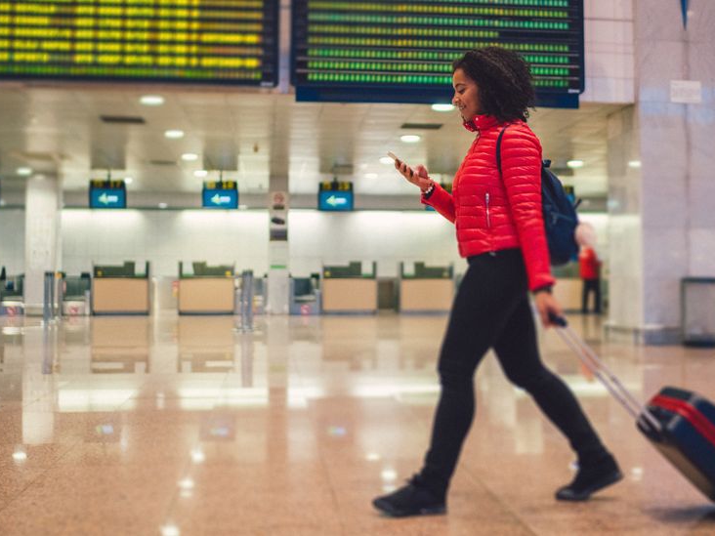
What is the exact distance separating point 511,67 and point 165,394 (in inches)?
149

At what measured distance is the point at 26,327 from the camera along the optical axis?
50.8 feet

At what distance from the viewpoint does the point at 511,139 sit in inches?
111

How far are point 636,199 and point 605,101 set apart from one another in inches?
54.0

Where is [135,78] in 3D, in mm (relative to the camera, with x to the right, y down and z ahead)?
(-2433, -2080, 8886)

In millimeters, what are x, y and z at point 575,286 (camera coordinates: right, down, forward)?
(6126, 521, 22032)

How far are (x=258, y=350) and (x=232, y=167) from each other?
9859mm

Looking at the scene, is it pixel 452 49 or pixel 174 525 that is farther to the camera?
pixel 452 49

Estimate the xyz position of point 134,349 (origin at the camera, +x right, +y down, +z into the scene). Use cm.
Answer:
(-274, 100, 995)

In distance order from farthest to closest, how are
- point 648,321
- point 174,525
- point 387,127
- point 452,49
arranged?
point 387,127
point 648,321
point 452,49
point 174,525

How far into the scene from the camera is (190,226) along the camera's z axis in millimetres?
27490

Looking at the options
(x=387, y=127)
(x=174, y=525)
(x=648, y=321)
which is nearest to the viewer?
(x=174, y=525)

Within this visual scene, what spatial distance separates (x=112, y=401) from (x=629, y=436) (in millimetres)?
3345

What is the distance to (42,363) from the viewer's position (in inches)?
320

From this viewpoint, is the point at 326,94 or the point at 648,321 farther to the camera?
the point at 648,321

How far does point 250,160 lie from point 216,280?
5453 millimetres

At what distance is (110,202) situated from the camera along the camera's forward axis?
760 inches

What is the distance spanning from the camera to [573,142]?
45.8 feet

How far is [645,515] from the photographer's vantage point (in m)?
2.81

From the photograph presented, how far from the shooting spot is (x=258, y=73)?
8889 millimetres

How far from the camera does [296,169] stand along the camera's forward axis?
1910 cm

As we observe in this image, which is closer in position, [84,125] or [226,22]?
[226,22]

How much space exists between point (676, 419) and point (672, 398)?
151 mm
